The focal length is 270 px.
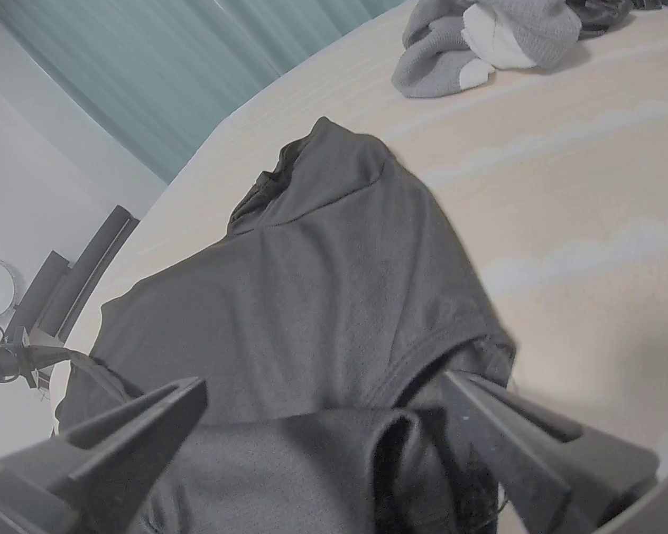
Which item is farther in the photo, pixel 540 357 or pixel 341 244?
pixel 341 244

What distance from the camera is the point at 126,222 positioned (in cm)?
187.9

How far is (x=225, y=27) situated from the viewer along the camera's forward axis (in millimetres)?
1077

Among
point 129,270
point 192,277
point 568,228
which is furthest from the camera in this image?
point 129,270

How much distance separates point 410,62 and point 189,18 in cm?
165.8

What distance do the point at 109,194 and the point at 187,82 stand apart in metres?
1.165

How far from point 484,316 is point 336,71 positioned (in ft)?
1.890

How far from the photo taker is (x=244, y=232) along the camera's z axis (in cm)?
25.7

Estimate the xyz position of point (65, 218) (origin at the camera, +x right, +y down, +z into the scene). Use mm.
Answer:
(-2074, -333, 1528)

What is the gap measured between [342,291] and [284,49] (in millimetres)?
1559

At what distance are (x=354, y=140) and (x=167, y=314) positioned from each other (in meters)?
0.257

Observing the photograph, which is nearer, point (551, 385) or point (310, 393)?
point (551, 385)

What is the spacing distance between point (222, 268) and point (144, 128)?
2268mm

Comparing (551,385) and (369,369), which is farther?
(369,369)

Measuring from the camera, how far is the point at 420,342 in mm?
102

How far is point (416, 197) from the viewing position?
0.148m

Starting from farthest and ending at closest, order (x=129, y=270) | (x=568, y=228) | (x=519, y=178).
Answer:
(x=129, y=270), (x=519, y=178), (x=568, y=228)

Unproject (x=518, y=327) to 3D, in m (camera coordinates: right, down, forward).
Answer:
(0.070, 0.024, 0.094)

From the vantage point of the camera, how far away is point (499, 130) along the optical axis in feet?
0.489

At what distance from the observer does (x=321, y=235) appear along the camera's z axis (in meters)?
0.184

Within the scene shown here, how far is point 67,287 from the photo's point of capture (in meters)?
1.484

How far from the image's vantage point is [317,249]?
0.178 metres

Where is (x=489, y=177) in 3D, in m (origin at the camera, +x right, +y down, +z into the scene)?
(0.087, -0.048, 0.136)
